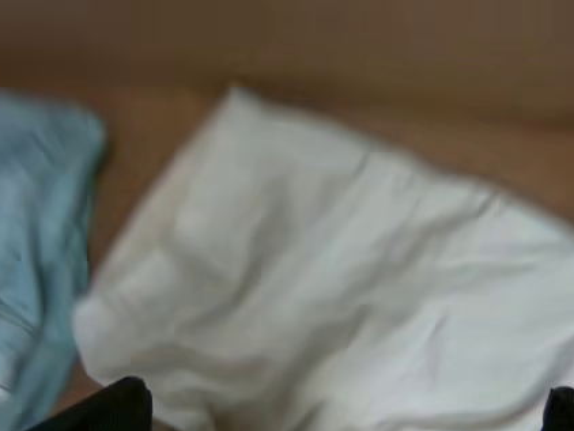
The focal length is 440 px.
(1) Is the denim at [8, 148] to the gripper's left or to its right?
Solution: Hmm, left.
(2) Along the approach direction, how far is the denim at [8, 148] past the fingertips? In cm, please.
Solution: 22.3 centimetres from the fingertips.
